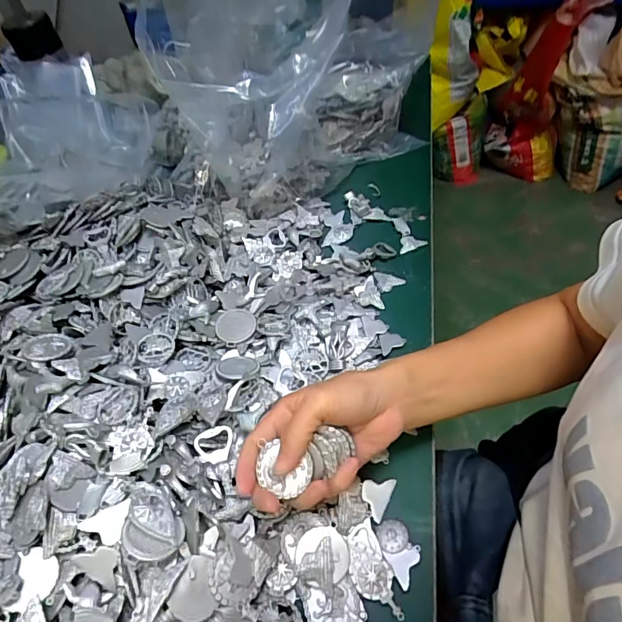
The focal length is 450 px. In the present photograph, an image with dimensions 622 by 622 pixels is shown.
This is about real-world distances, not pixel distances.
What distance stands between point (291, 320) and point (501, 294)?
1.160 metres

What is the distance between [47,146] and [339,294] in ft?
1.687

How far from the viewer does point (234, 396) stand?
0.380 metres

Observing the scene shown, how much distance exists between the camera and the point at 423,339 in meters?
0.449

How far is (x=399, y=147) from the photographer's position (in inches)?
26.14

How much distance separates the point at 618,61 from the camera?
1.498 metres

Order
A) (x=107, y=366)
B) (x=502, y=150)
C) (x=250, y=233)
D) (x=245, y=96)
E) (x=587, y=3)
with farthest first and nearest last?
1. (x=502, y=150)
2. (x=587, y=3)
3. (x=250, y=233)
4. (x=245, y=96)
5. (x=107, y=366)

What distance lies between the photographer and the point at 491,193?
1.691 metres

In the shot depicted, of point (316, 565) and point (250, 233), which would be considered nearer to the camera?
point (316, 565)

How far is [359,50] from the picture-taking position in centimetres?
63.6

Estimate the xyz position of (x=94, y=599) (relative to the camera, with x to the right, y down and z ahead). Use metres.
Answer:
(-0.145, 0.192, 0.303)

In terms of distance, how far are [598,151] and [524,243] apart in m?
0.469

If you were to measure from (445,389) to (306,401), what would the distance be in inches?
4.50

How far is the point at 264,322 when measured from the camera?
45.8 centimetres

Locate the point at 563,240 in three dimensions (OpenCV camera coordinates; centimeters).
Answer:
(82.7, -23.0, 148.8)

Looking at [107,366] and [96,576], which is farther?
[107,366]

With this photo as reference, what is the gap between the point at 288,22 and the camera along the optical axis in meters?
0.625

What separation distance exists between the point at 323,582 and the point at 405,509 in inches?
3.28

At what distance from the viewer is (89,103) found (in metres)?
0.666

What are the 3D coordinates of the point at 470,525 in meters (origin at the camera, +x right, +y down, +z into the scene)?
(0.150, 0.202, 0.429)

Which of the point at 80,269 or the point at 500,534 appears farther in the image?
the point at 80,269

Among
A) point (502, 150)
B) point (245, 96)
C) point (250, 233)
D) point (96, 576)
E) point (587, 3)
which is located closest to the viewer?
point (96, 576)

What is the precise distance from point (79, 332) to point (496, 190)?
163.7cm
